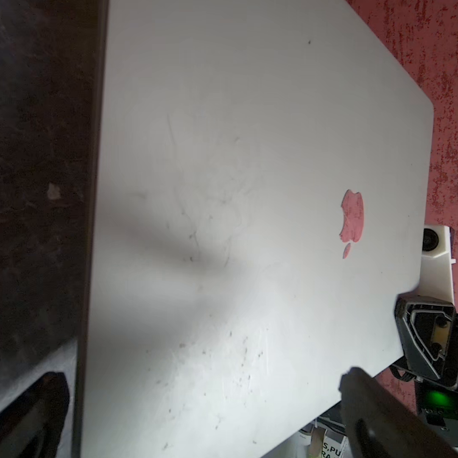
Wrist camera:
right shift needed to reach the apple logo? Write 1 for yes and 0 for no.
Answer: 1
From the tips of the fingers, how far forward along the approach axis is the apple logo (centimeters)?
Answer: 11.1
